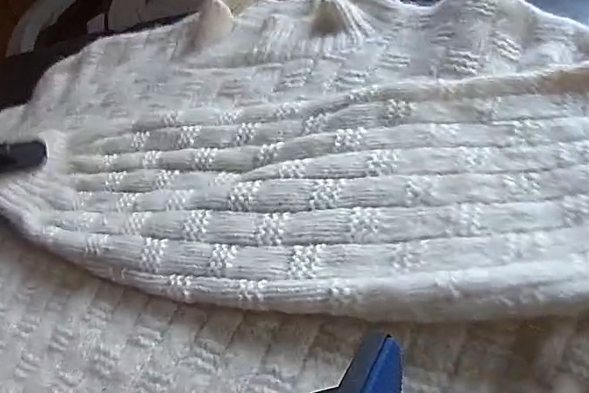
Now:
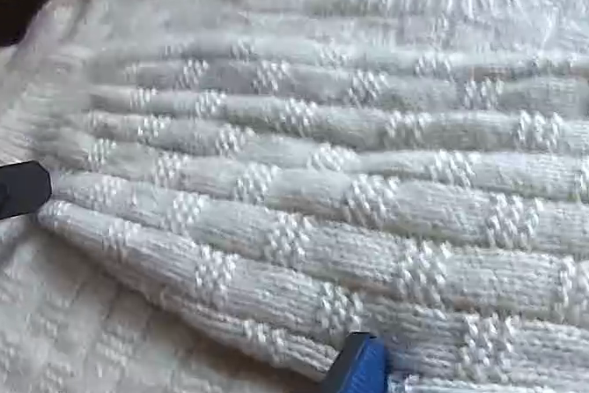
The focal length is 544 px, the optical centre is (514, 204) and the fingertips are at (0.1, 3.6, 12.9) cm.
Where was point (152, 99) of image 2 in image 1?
[114, 161]
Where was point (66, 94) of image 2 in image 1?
[54, 162]
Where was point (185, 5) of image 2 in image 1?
[148, 67]
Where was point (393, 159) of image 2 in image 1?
[260, 171]
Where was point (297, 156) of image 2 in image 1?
[204, 181]
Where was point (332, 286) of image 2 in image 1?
[220, 245]
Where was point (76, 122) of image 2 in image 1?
[62, 179]
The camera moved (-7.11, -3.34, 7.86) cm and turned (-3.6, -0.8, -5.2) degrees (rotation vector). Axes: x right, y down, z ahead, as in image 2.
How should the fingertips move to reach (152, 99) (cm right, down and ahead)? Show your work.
Same point in image 1: (114, 161)
Lens distortion: too large to triangulate
Estimated depth ≈ 16.6 cm
Right of the camera ≈ -13.4 cm
Down from the camera ≈ -3.9 cm
Offset = (right, down, depth) − fingertips = (-13.4, -3.9, 16.6) − (0.1, 3.6, 12.9) = (-13.5, -7.5, 3.7) cm
Between the fingers? no
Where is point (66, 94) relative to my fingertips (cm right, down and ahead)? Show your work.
Same point in image 1: (54, 162)
Lens distortion: too large to triangulate
Estimated depth ≈ 17.4 cm
Right of the camera ≈ -19.7 cm
Down from the camera ≈ -4.8 cm
Offset = (right, down, depth) − fingertips = (-19.7, -4.8, 17.4) − (0.1, 3.6, 12.9) = (-19.8, -8.4, 4.5) cm
Between the fingers? no
